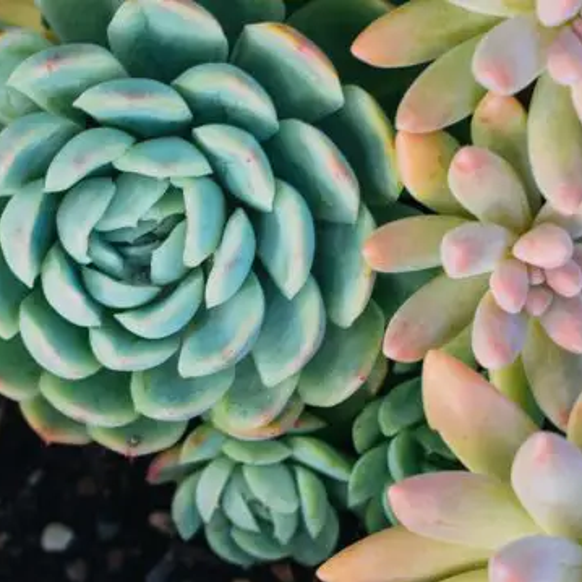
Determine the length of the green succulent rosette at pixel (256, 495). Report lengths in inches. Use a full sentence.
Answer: Along its longest axis, the green succulent rosette at pixel (256, 495) measures 1.4 inches.
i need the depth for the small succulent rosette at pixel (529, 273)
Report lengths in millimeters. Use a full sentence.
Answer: In this image, the depth of the small succulent rosette at pixel (529, 273) is roughly 318 millimeters.
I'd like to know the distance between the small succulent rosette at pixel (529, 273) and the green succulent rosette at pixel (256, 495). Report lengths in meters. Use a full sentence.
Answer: Going straight from the small succulent rosette at pixel (529, 273) to the green succulent rosette at pixel (256, 495) covers 0.066 meters.
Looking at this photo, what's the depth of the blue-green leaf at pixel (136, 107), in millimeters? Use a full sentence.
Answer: The blue-green leaf at pixel (136, 107) sits 311 millimeters from the camera.
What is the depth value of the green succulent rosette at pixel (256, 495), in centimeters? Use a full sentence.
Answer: The estimated depth of the green succulent rosette at pixel (256, 495) from the camera is 35.3 centimeters.
